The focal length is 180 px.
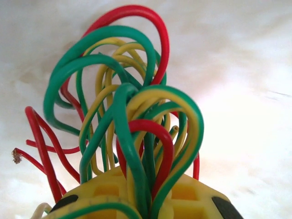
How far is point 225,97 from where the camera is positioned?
4.95 inches

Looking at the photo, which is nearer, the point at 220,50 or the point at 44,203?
the point at 220,50

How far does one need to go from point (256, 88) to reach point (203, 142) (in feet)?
0.173

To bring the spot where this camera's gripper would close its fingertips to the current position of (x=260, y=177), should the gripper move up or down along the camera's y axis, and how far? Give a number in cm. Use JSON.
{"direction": "down", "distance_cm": 2.0}

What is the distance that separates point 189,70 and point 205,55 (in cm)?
1.4

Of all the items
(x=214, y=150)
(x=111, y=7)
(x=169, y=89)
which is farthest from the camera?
(x=214, y=150)

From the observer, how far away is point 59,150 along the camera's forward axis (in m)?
0.116

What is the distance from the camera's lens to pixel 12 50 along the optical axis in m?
0.114

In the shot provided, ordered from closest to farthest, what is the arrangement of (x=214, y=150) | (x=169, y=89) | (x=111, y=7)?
(x=169, y=89) < (x=111, y=7) < (x=214, y=150)

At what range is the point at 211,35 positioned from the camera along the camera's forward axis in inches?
4.51

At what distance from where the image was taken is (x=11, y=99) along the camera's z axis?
0.400 feet

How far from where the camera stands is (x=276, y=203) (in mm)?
152

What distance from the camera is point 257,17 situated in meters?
0.112

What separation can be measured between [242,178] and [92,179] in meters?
0.125

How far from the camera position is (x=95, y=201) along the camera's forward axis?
0.061 m

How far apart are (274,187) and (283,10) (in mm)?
133

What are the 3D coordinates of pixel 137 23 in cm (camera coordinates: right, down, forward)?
(-0.3, -5.4, 11.2)

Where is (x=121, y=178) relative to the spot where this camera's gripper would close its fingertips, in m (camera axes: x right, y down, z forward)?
(-0.010, -0.005, -0.018)

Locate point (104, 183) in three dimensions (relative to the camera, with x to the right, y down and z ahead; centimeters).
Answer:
(-1.6, 3.0, 7.3)

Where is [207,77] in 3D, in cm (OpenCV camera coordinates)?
(4.4, -2.3, 12.2)

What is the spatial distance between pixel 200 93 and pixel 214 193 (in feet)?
0.243

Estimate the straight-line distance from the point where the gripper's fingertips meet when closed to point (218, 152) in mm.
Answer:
72

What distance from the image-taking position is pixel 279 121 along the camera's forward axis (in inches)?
5.18

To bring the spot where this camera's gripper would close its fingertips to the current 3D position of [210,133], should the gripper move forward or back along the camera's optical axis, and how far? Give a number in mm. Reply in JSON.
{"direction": "forward", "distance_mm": 39}

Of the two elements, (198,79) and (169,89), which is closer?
(169,89)

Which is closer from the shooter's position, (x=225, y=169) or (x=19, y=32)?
(x=19, y=32)
